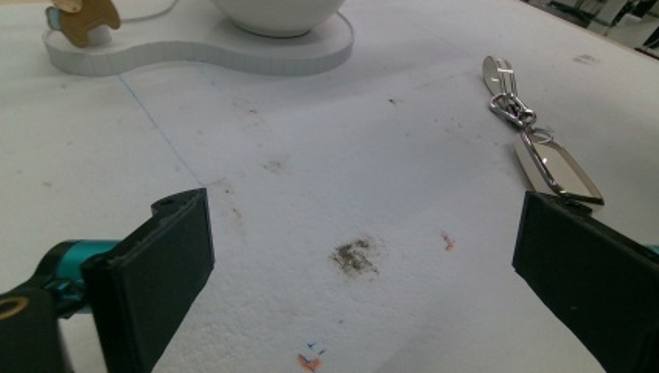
Of the key fob near (555, 167) and pixel (631, 176), the camera is closer to the key fob near (555, 167).
Weighing pixel (412, 338) against pixel (316, 191) for camera distance, the nearer is pixel (412, 338).
Pixel (179, 27) has a depth from the camera of 27.3 centimetres.
Pixel (324, 56) has a depth from the camera of 28.8 centimetres.
Of pixel (608, 170) and pixel (272, 327), the camera is farther from pixel (608, 170).
The real-world distance between pixel (316, 191) and the key fob near (555, 167) is approximately 16.8 centimetres.
Going straight from pixel (608, 170) to pixel (324, 56) covers 25.0 centimetres.
